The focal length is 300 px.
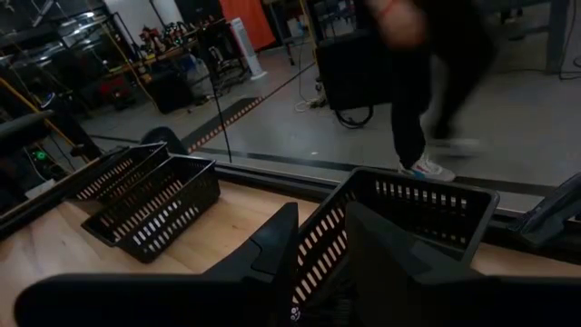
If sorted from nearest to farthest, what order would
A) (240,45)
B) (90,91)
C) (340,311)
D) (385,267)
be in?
(385,267) < (340,311) < (240,45) < (90,91)

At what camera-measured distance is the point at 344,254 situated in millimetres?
259

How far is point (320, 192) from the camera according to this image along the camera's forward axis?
0.34m

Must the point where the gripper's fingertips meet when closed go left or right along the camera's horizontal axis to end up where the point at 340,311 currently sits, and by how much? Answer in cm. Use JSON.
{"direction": "right", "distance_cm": 2.4}

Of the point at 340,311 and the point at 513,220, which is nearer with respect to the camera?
the point at 340,311

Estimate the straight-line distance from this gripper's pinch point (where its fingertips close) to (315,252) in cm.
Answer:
14.1

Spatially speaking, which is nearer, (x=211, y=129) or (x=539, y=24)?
(x=539, y=24)

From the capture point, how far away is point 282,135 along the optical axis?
251.1 centimetres

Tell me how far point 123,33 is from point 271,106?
2962mm

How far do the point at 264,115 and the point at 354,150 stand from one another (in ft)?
4.62

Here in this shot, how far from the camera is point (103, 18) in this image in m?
4.27

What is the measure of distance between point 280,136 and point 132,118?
3.52 meters

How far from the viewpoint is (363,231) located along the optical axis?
8.5 cm

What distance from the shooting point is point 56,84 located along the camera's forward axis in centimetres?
429.8

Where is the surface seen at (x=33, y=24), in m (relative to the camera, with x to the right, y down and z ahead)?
(-3.637, -1.947, 4.044)

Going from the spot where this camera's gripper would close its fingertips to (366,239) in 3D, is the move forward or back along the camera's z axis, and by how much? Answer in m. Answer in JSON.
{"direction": "back", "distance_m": 0.027}

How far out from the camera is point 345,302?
0.722 feet

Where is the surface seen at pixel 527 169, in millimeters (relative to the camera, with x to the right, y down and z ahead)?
(1070, 25, 1328)

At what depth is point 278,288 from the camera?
0.205ft

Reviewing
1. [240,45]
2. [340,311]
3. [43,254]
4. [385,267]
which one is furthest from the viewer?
[240,45]

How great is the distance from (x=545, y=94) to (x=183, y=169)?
7.087ft

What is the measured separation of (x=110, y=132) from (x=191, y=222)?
4865 mm

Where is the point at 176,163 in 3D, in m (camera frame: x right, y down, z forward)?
(-0.187, -0.002, 0.467)

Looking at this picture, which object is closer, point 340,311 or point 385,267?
point 385,267

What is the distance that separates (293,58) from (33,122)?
3.97 m

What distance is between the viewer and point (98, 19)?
425.6cm

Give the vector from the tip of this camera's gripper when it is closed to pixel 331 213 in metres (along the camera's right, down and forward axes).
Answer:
(0.022, 0.024, 0.142)
